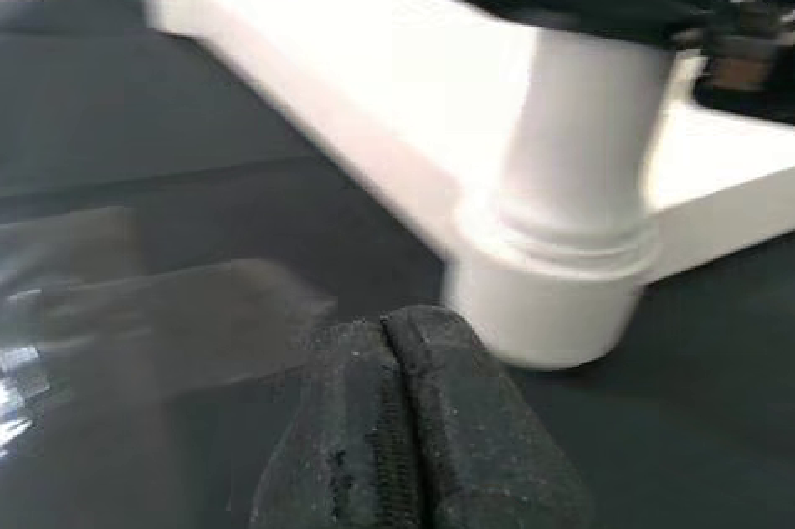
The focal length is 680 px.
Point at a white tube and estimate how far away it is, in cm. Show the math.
Location: (556, 253)
Edge pixels: (492, 189), (648, 216)
Size in the image = sqrt((648 - 492)**2 + (216 - 189)**2) = 158 px
Physical size ~ 3.9 cm
Depth = focal length * physical size / size in the image = 680 * 3.9 / 158 = 16.8 cm
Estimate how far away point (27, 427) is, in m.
0.158
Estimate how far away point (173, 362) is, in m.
0.178
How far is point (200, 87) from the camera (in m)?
0.329
